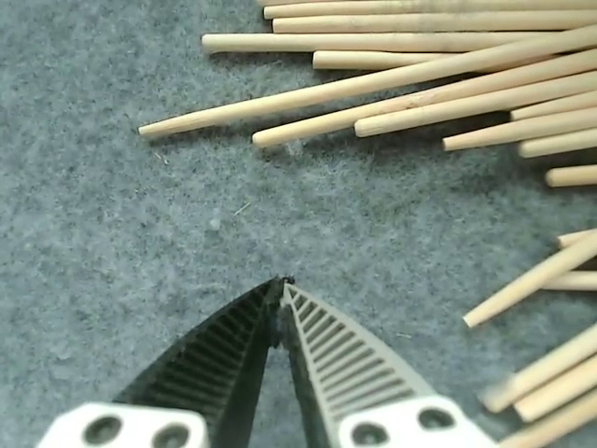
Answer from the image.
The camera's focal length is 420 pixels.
Prompt: Is the surface at column 323, row 343 farther from the camera than the surface at column 80, row 393?
A. Yes
B. No
Response: B.

Prompt: Figure out whether the surface at column 419, row 71 or the surface at column 58, row 77 is nearer the camera.
A. the surface at column 58, row 77
B. the surface at column 419, row 71
Response: B.

Prompt: How far do you reckon the surface at column 323, row 343 is from the surface at column 489, row 344?
A. 10 cm
B. 6 cm
Response: B.

Prompt: depth from camera for the surface at column 590, row 23
A. 27 cm
B. 18 cm
C. 13 cm
D. 9 cm
Response: C.

Prompt: which one closer to camera, the surface at column 23, row 101 or the surface at column 489, row 344?
A. the surface at column 489, row 344
B. the surface at column 23, row 101
Response: A.

Prompt: Give the 3D distance separating the surface at column 23, row 101 and the surface at column 590, row 23.
A. 20 cm
B. 43 cm
Response: A.

